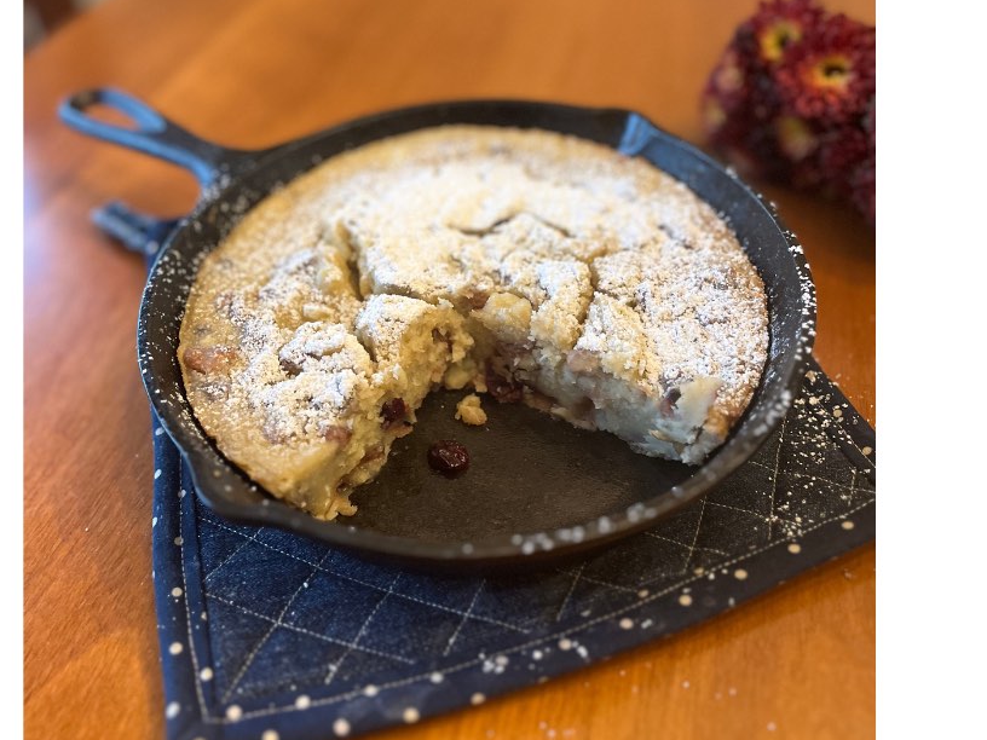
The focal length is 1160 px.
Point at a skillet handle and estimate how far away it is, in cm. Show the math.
Position in the image: (144, 132)
Edge pixels: (64, 99), (223, 165)
Apparent span = sqrt((223 - 64)**2 + (165 - 99)**2) = 172 px
Physical span ~ 7.5 cm
Distance = focal length * physical span / apparent span = 1160 * 7.5 / 172 = 50.6 cm
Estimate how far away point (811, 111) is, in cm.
49.2
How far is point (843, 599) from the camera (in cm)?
37.4
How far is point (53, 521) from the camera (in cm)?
42.1
